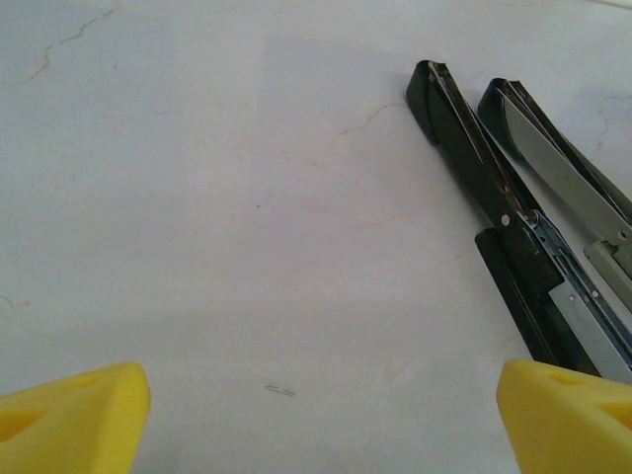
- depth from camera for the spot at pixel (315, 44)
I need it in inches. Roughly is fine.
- 12 inches.
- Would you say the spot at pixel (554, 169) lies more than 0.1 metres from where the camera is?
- Yes.
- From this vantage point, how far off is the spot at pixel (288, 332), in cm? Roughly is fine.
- 17 centimetres.
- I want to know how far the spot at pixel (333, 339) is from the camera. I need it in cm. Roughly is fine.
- 17 centimetres.
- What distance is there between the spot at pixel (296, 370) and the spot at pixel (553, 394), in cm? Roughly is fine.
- 11 centimetres.
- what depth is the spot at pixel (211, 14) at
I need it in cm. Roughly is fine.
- 30 centimetres.
